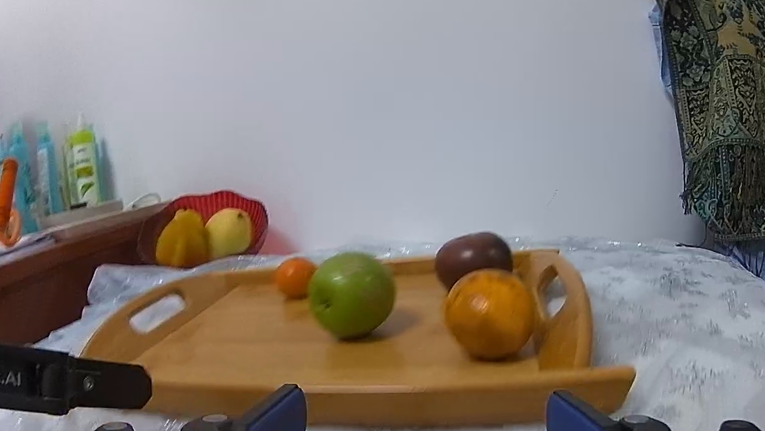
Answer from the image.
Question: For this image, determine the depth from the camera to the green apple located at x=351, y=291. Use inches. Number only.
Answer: 11.8

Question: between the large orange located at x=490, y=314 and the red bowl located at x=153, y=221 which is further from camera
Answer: red bowl

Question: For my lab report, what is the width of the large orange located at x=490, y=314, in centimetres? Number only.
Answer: 5.0

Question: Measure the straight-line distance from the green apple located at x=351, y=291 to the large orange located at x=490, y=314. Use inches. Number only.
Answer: 3.7

